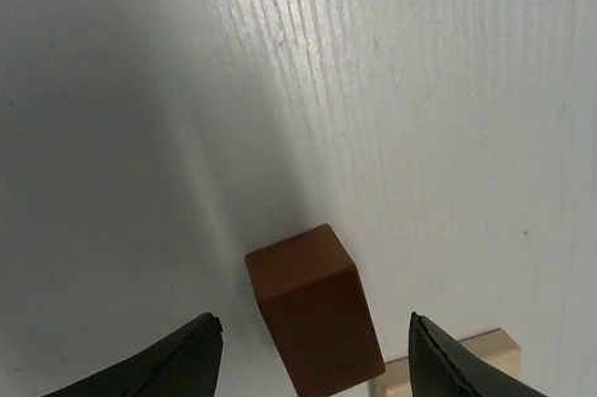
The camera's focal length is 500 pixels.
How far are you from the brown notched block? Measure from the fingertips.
It measures 1.7cm.
